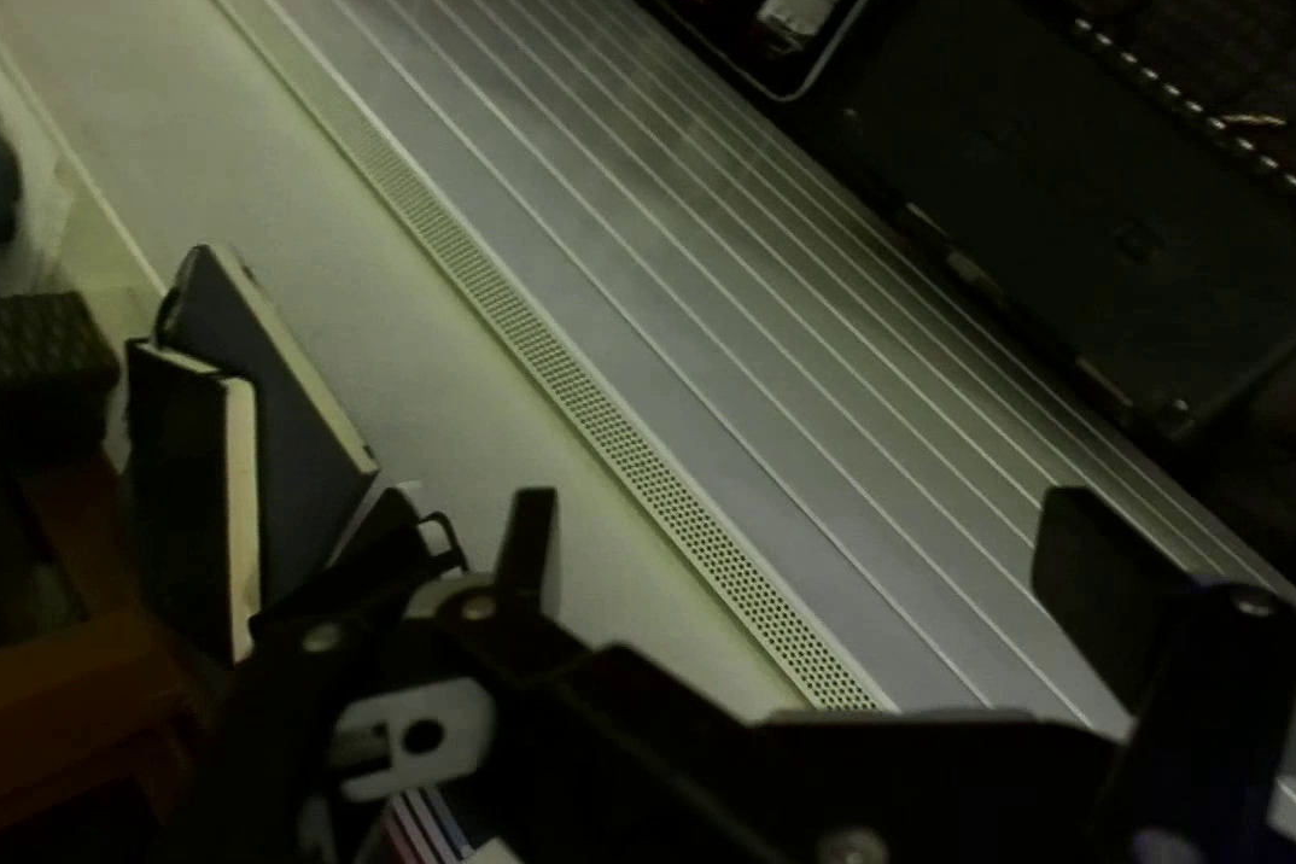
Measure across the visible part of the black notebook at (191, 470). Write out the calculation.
Actual size ≈ 14.6 cm
Opposite edges: (188, 356), (196, 644)
Size in pixels = sqrt((196 - 188)^2 + (644 - 356)^2) = 288 px
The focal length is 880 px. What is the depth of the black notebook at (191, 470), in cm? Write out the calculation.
Distance = focal length * actual size / size in pixels = 880 * 14.6 / 288 = 44.6 cm
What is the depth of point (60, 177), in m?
0.516
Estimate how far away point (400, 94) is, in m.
0.661
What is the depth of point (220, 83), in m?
0.671
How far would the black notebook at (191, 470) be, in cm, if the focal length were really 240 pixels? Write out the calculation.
Distance = focal length * actual size / size in pixels = 240 * 14.6 / 288 = 12.2 cm
